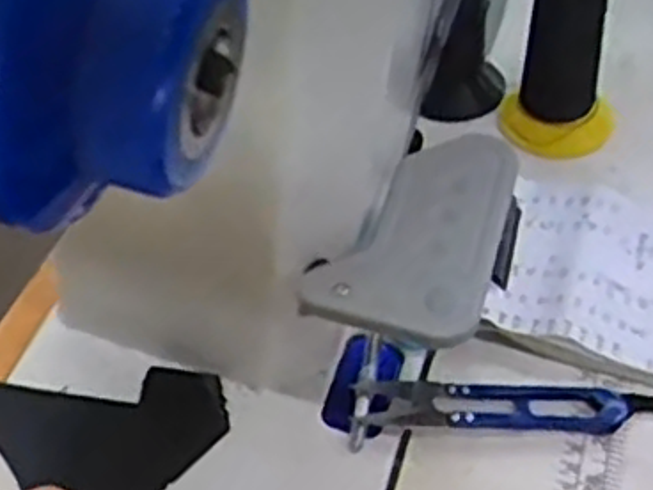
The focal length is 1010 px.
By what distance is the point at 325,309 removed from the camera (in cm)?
39.7

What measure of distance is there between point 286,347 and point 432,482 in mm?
90

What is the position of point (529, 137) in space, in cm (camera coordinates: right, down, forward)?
(12.5, -6.6, 62.8)

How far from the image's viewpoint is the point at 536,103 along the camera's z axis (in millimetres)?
691

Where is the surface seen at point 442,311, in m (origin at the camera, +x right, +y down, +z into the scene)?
(0.045, 0.026, 0.398)

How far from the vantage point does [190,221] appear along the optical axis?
40.7cm

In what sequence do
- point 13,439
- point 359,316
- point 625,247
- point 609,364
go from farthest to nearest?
point 625,247
point 609,364
point 13,439
point 359,316

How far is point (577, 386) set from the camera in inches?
19.45

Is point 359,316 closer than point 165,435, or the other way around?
point 359,316

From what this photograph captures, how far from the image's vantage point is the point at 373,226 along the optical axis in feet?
1.384

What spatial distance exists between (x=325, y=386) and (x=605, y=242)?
17.1cm

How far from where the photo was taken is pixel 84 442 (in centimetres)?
44.4

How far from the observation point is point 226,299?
0.434 m

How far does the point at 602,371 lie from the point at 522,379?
0.128ft

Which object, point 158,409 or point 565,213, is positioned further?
point 565,213

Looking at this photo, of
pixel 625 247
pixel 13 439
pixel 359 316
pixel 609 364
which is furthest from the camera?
pixel 625 247

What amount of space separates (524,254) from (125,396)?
0.219 m

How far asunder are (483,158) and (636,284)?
13.1cm

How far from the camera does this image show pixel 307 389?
48.2 centimetres

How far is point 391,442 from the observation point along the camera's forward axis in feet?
1.543

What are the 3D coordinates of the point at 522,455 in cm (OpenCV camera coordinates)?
(8.8, 9.5, 46.0)

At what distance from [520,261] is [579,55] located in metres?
0.152

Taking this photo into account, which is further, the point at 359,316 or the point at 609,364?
the point at 609,364
